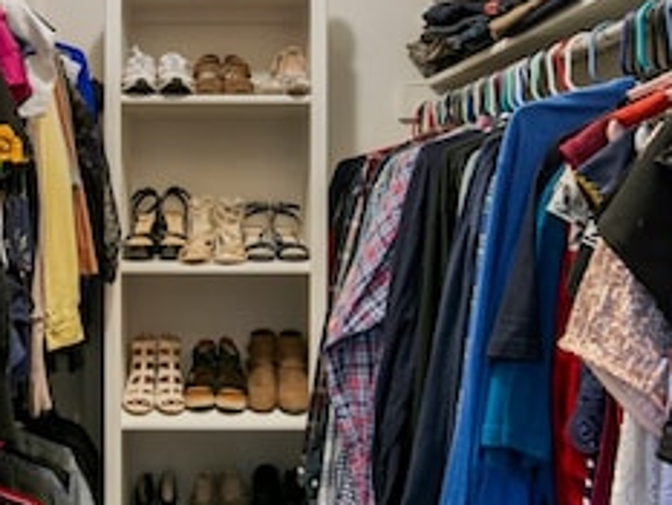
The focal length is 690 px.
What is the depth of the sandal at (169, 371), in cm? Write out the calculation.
Edges: (169, 336), (169, 415)
Actual size: about 17.4 cm
Apparent size = 415 - 336 = 79 px
Depth = focal length * actual size / apparent size = 690 * 17.4 / 79 = 152.0 cm
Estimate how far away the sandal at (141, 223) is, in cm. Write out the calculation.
Edges: (143, 187), (138, 260)
Actual size: about 16.5 cm
Apparent size = sqrt((143 - 138)^2 + (260 - 187)^2) = 73 px
Depth = focal length * actual size / apparent size = 690 * 16.5 / 73 = 156.0 cm
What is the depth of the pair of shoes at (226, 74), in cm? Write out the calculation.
Edges: (192, 73), (252, 74)
Actual size: about 13.3 cm
Apparent size = sqrt((252 - 192)^2 + (74 - 73)^2) = 60 px
Depth = focal length * actual size / apparent size = 690 * 13.3 / 60 = 152.9 cm
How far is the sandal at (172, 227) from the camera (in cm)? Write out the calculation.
Edges: (173, 186), (171, 260)
Actual size: about 16.6 cm
Apparent size = sqrt((173 - 171)^2 + (260 - 186)^2) = 74 px
Depth = focal length * actual size / apparent size = 690 * 16.6 / 74 = 154.8 cm
